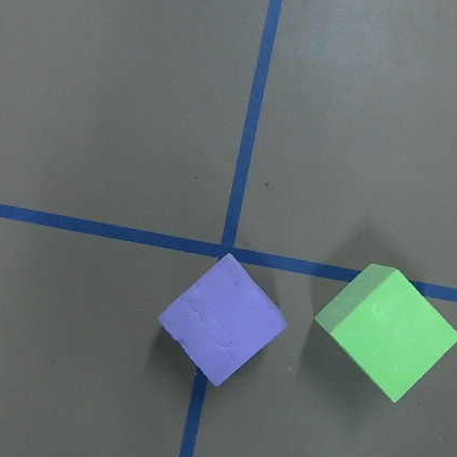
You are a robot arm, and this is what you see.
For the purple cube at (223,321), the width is 6.1 centimeters.
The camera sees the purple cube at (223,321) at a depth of 32.0 centimeters.
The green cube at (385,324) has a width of 7.7 centimeters.
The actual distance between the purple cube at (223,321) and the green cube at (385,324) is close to 10.3 centimeters.
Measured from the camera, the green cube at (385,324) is 31.9 centimeters away.
